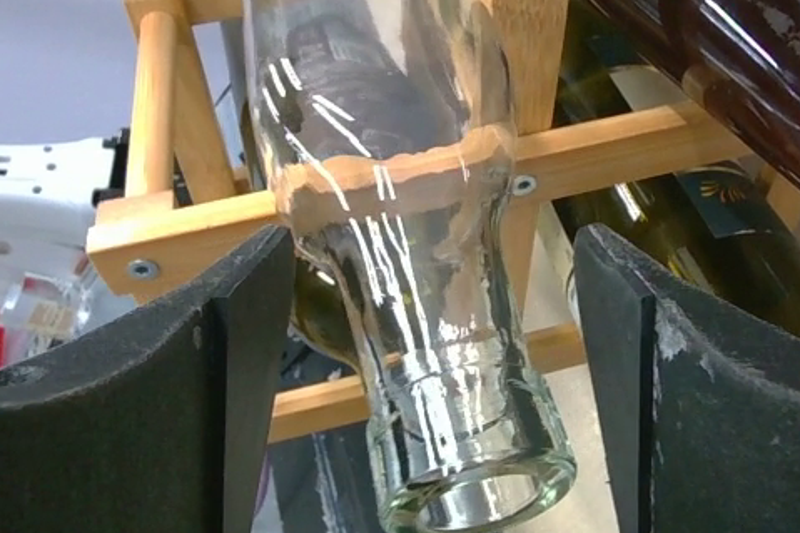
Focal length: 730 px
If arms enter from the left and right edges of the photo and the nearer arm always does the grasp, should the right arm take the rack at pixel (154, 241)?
no
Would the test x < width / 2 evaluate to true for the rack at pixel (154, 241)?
yes
